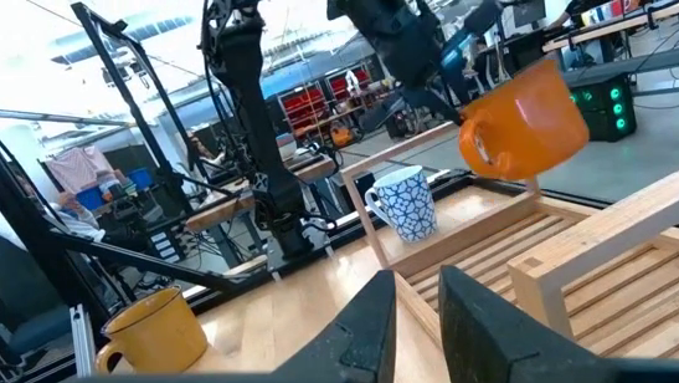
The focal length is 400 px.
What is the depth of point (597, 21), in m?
3.57
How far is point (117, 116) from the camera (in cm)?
433.1
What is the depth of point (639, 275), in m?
0.38
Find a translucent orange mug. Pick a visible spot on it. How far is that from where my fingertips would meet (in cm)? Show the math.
Where the fingertips would meet: pixel (415, 293), depth ≈ 10.9 cm
Translucent orange mug: pixel (525, 121), depth ≈ 39.9 cm
Forward = object depth − fingertip depth = 39.9 − 10.9 = 29.0 cm
Right of the fingertips ≈ 13.8 cm
Down from the fingertips ≈ -12.1 cm
Total distance = √(forward² + right² + down²) = √(29.0² + 13.8² + (-12.1)²) = 34.3 cm
